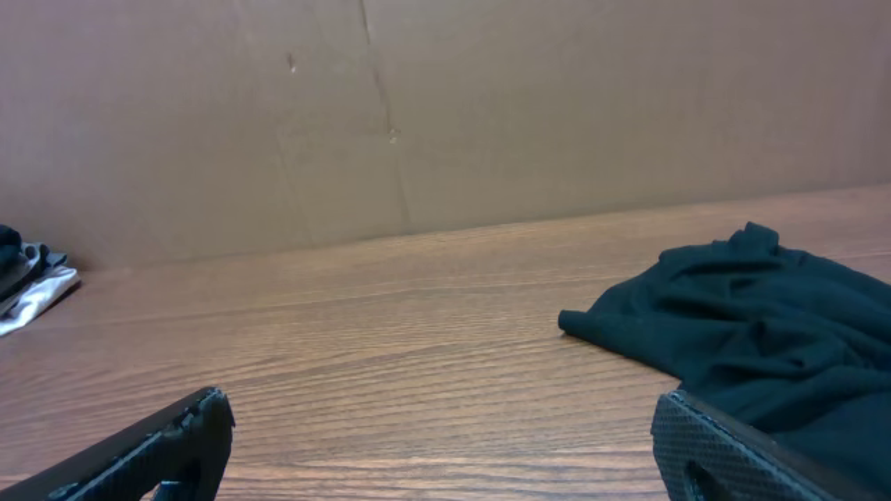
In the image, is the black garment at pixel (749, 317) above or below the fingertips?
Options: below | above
above
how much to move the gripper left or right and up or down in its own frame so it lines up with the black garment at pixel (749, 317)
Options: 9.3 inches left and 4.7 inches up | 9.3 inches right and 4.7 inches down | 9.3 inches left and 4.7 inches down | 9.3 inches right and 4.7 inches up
9.3 inches right and 4.7 inches down
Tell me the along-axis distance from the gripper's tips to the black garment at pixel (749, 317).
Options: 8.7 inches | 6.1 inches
8.7 inches
